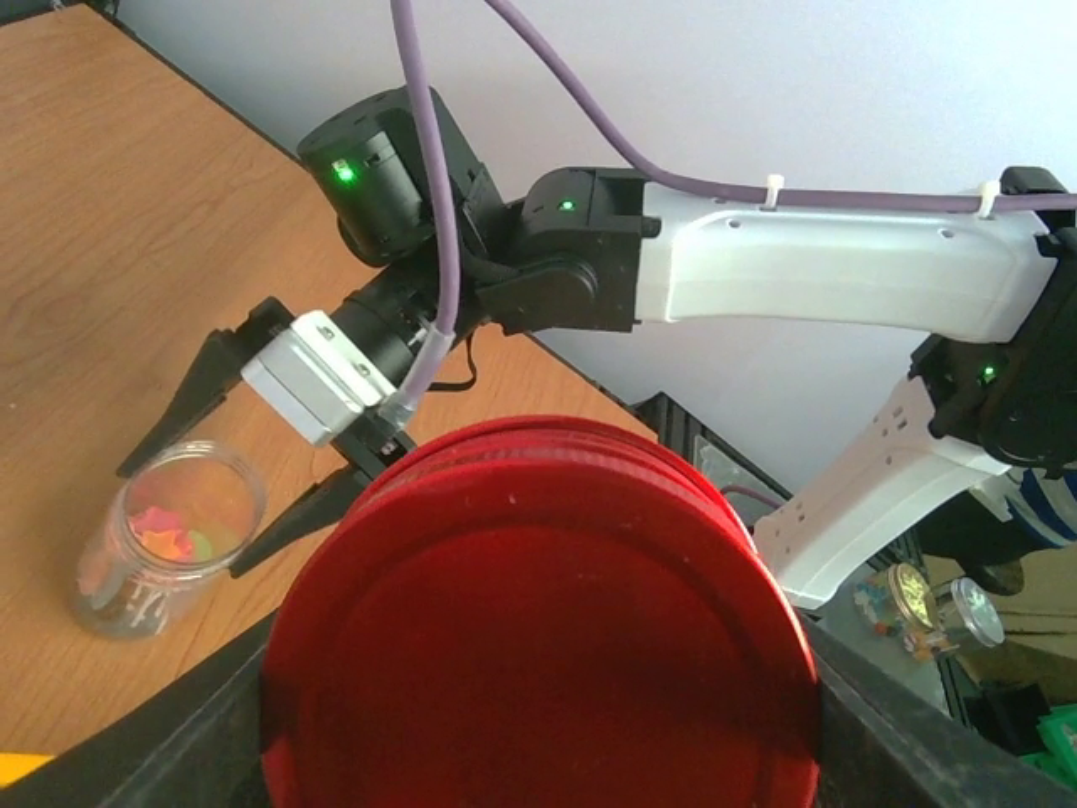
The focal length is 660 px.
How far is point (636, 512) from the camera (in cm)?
6.6
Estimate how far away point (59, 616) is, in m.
0.34
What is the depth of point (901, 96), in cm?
56.8
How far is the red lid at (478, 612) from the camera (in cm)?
7.1
